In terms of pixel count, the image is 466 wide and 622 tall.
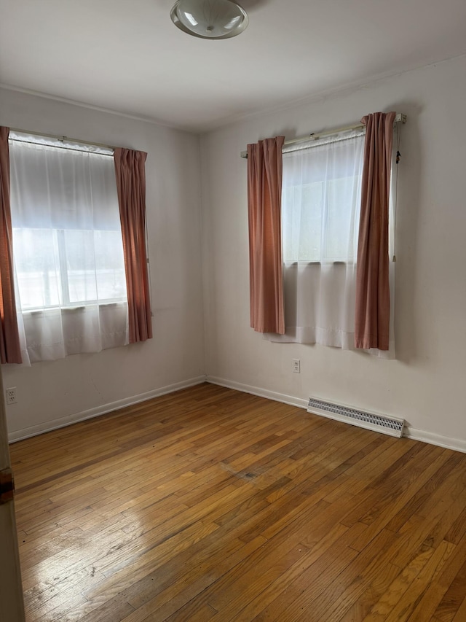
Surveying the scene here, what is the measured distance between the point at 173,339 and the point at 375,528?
2.81 metres

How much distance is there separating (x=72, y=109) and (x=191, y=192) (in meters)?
1.42

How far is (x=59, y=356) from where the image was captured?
11.5ft

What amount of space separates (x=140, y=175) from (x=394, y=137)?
2217 millimetres

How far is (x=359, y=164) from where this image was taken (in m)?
3.28

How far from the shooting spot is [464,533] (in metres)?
2.12

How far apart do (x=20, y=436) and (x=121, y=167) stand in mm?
2431

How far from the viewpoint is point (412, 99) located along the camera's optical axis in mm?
3035

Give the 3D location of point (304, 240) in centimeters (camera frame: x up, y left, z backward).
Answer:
(61, -62, -369)

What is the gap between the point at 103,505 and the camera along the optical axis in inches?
96.3

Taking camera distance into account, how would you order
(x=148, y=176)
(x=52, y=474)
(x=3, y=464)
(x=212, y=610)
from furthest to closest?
(x=148, y=176) → (x=52, y=474) → (x=212, y=610) → (x=3, y=464)

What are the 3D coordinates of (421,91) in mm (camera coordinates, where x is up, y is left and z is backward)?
(1543, -1330, -2986)

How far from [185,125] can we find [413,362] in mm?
3081

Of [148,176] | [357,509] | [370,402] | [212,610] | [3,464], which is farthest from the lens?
[148,176]

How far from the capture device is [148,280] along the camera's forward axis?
4207 mm

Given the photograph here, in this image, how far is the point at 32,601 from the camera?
176cm

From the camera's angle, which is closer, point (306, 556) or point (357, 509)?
point (306, 556)

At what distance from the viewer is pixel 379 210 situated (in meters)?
3.14

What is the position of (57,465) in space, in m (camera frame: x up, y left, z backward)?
(-1.07, 1.22, -2.95)

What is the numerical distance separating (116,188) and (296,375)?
2.38m

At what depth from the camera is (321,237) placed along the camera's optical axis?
3566mm

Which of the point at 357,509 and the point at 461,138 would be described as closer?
the point at 357,509
